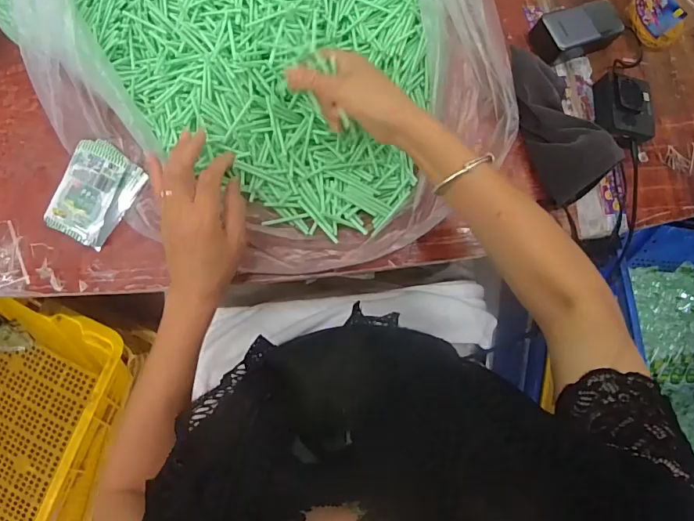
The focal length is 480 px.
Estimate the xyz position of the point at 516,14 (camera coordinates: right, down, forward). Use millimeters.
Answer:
(235, -315, 549)

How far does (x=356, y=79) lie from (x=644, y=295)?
2.483 ft

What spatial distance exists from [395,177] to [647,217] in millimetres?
350

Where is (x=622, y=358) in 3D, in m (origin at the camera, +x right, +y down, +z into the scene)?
(0.207, 0.079, 0.313)

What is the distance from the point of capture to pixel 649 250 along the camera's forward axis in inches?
30.78

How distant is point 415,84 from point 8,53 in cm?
55.1

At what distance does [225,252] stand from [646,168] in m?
0.546

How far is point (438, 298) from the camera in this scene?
62.7 centimetres

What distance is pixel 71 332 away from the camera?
650 millimetres

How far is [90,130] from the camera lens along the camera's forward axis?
0.471 metres

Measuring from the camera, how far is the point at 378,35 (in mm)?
481

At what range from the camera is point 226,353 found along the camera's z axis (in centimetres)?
57.3

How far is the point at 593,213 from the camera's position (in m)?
0.538

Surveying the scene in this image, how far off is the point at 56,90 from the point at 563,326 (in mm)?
548

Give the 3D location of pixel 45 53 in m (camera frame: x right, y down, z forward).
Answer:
(-0.322, -0.213, 0.402)

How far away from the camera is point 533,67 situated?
466 mm

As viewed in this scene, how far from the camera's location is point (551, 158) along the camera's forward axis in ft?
1.631
